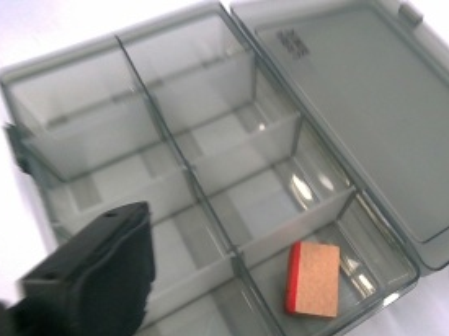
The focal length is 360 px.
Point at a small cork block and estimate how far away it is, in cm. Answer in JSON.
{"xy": [314, 256], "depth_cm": 17.5}
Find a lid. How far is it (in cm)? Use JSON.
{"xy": [440, 149], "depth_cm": 22.2}
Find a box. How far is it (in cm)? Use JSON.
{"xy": [221, 114], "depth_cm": 22.7}
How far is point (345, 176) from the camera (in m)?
0.210
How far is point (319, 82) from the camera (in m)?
0.232
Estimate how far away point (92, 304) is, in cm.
6.2
